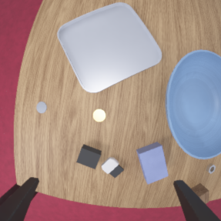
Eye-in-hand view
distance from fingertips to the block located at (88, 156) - 0.124 m
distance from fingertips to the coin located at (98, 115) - 0.144 m
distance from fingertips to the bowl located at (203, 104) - 0.236 m
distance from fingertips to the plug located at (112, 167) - 0.137 m
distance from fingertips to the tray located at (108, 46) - 0.206 m
